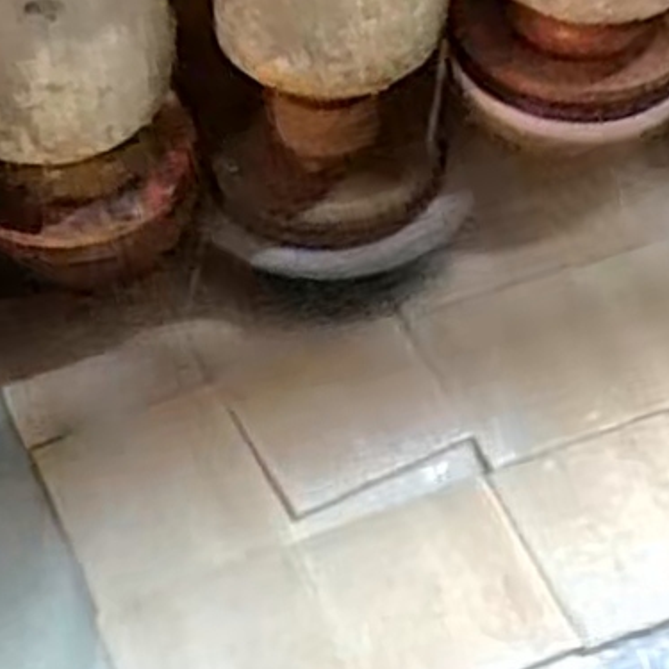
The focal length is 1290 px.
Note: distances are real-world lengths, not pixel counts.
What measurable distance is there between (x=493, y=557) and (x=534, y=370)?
10.2cm

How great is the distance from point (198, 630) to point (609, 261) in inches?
11.03

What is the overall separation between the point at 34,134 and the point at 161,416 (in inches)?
6.08

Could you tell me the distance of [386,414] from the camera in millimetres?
622

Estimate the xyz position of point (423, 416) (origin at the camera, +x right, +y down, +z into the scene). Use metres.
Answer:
(0.042, 0.039, 0.622)

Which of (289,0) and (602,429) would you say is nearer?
(289,0)

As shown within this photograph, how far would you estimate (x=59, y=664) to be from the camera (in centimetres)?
54.6

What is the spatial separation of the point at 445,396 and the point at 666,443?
105mm

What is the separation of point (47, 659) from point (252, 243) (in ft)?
0.736

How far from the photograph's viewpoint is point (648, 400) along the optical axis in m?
0.632

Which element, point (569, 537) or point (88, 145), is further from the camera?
point (569, 537)

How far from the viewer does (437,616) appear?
0.563 m

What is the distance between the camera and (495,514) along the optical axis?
1.950 ft

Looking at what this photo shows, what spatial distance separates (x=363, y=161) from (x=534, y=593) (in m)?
0.222

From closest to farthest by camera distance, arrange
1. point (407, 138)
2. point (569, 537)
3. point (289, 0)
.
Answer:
point (289, 0) < point (569, 537) < point (407, 138)

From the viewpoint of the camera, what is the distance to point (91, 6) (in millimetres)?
482

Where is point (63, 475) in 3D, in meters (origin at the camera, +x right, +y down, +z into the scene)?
(-0.127, 0.065, 0.594)

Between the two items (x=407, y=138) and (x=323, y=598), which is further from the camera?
(x=407, y=138)

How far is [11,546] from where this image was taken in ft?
1.889

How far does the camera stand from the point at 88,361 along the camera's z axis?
2.056 ft

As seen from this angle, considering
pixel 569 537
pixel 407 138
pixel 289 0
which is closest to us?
pixel 289 0

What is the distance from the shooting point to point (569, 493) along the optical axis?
23.77 inches

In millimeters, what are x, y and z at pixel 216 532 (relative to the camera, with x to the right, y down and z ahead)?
(-53, 90, 580)
